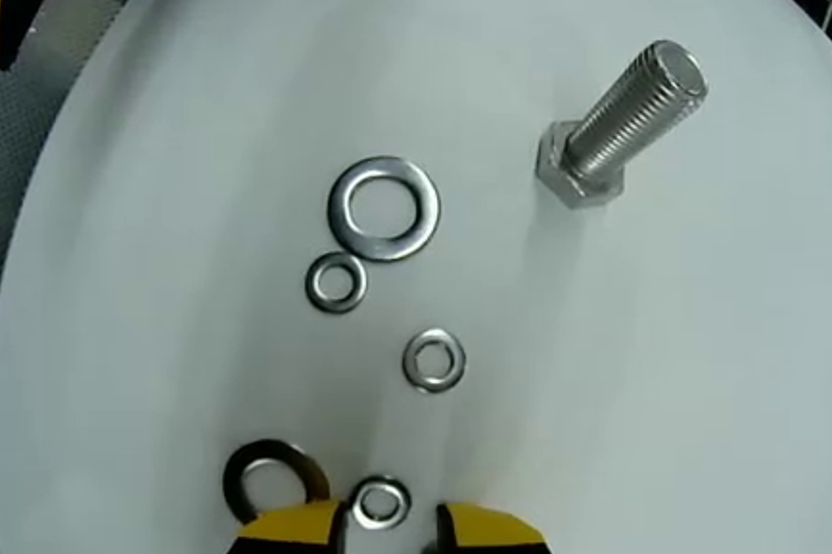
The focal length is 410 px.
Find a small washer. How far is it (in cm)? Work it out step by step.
Location: (434, 338)
Edge pixels: (434, 328), (434, 392)
Span in pixels = 392 - 328 = 64 px
True span ≈ 1.9 cm
Distance from the camera = focal length × true span / span in pixels = 410 × 1.9 / 64 = 12.2 cm
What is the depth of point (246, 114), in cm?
13.0
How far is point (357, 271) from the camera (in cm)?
12.4
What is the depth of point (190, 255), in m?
0.128
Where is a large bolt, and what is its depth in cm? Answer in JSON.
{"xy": [660, 89], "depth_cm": 6.4}
